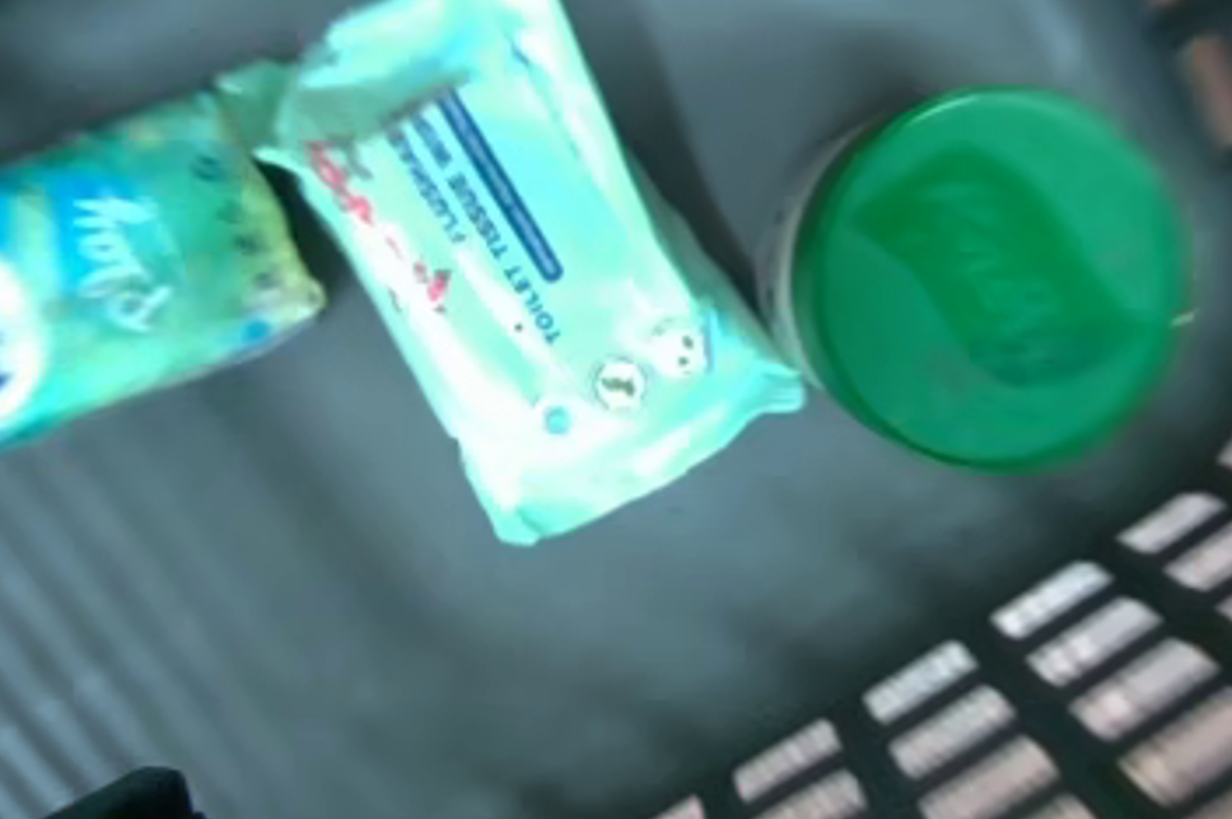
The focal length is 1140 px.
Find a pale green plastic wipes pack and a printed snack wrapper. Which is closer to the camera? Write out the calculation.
Pale green plastic wipes pack: pixel (586, 348), depth ≈ 25.0 cm
Printed snack wrapper: pixel (89, 274), depth ≈ 22.2 cm
Depths: 22.2 < 25.0
Closer: printed snack wrapper
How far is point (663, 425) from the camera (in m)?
0.260
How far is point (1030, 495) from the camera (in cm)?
28.8
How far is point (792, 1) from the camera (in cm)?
26.4
